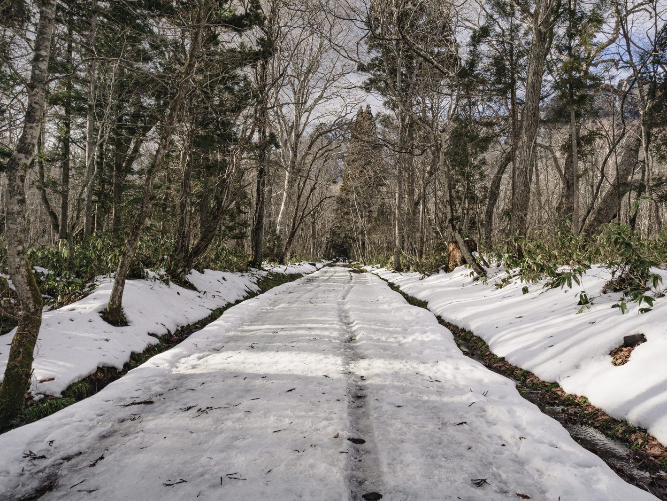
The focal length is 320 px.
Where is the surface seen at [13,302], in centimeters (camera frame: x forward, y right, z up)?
(474, -444, -73)

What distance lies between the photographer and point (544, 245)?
6798 millimetres

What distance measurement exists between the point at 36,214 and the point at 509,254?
46162 millimetres

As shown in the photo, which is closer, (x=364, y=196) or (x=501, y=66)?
(x=501, y=66)

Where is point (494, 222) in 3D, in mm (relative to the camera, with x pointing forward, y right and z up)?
(37268, 18998, 3340)

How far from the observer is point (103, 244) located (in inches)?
320

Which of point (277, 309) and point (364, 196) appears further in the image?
point (364, 196)

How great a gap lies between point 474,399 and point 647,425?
4.09 ft

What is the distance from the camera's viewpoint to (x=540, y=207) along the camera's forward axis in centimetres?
1490

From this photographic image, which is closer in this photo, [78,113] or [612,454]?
[612,454]

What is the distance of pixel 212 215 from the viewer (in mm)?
8632

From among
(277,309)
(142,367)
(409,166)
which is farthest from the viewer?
(409,166)

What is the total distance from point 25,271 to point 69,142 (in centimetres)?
1487

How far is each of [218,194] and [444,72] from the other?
25.0ft

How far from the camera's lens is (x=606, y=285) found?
453 cm

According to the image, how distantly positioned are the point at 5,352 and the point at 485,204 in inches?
926

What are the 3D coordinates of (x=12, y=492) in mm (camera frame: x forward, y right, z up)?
(1880, -1766, -1334)

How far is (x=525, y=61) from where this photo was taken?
12570 millimetres

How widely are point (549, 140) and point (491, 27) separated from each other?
738 cm

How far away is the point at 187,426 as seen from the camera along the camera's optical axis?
2502 mm

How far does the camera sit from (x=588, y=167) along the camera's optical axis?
15.7 metres

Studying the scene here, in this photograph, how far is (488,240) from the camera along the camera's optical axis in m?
13.0

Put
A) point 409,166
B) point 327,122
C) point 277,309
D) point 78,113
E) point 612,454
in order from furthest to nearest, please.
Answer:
point 327,122 > point 409,166 > point 78,113 > point 277,309 > point 612,454
